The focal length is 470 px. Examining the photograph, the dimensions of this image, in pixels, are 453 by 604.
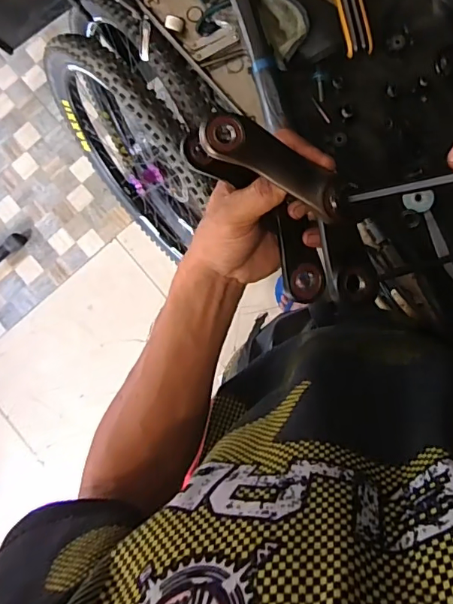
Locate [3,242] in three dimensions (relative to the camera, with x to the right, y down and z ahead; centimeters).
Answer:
(-66.6, -21.0, 155.7)

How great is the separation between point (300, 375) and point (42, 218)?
4.391ft

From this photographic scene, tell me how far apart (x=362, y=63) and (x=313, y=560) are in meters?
0.53

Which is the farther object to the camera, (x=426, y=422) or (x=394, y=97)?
(x=394, y=97)

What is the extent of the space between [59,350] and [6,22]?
989 mm

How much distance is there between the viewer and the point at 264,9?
531 millimetres

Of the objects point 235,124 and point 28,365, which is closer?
point 235,124

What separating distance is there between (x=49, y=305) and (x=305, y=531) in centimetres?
144.2

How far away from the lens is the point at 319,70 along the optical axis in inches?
21.12

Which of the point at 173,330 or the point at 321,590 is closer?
the point at 321,590

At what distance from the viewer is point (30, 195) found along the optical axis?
1.55 m

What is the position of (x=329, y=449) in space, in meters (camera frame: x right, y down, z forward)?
(0.063, 0.082, 0.293)

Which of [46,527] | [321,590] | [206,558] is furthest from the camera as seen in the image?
[46,527]

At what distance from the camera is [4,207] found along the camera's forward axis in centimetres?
156.2

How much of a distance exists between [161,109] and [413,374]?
2.148 feet

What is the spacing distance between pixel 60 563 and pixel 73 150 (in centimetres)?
139.7

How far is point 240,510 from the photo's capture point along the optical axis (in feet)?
0.89

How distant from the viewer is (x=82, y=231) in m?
1.54

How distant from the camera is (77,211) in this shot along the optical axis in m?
1.53

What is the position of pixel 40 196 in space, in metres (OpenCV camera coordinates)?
(-0.564, -0.352, 1.541)

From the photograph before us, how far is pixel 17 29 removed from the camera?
0.82 m

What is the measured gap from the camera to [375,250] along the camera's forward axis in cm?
55.7

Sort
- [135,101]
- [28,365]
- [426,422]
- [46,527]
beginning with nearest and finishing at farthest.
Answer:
[426,422], [46,527], [135,101], [28,365]
